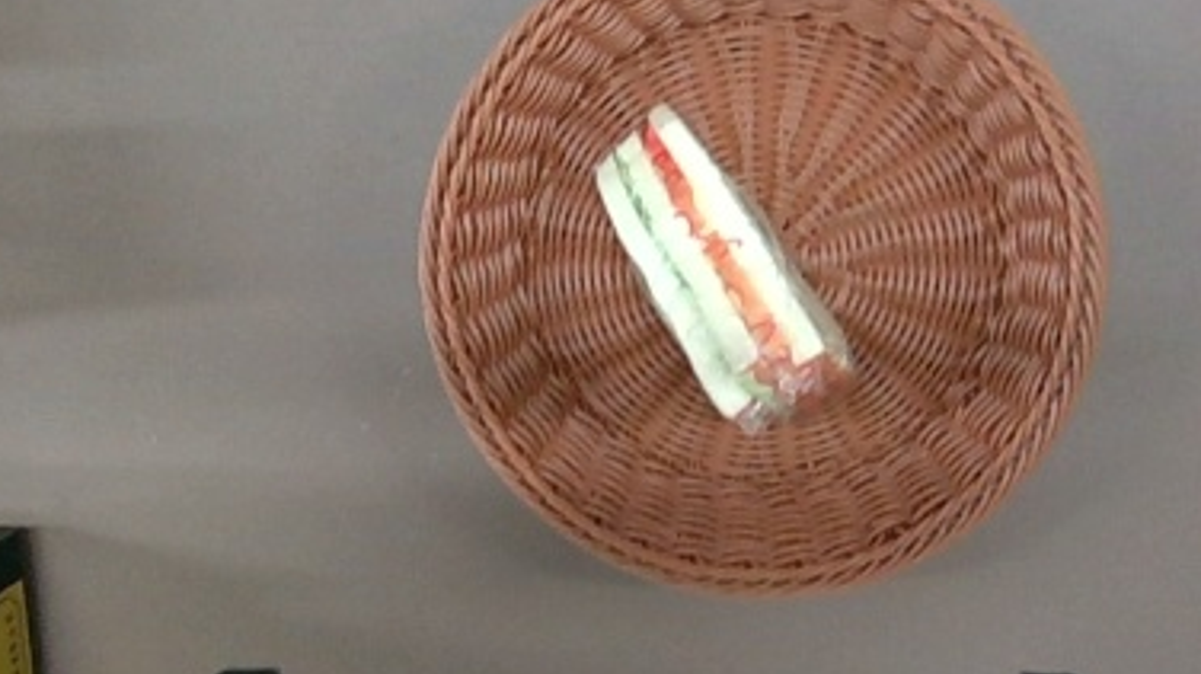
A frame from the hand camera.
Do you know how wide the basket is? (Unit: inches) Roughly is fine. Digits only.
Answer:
11
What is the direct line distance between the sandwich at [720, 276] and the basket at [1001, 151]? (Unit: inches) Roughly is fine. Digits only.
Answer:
6
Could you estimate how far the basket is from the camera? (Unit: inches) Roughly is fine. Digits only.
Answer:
21
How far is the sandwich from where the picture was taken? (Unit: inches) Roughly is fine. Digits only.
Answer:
19
